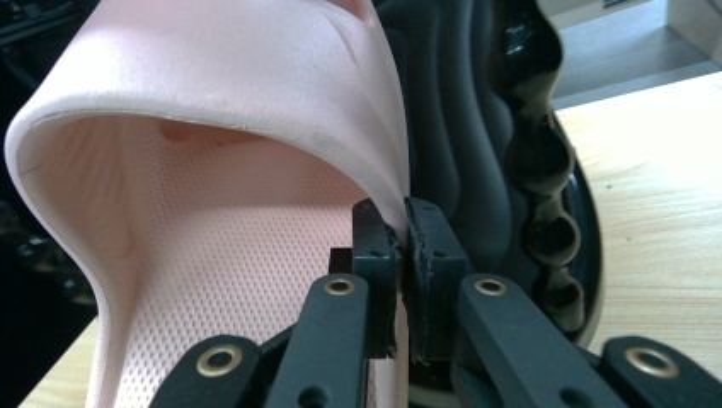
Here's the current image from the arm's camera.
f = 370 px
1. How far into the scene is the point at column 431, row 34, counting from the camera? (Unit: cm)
22.3
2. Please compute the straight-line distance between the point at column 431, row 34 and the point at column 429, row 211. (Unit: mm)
165
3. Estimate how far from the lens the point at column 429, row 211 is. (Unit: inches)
3.8
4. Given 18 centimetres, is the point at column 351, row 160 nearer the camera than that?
Yes
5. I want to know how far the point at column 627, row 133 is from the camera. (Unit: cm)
34.7
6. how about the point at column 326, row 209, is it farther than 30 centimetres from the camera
No
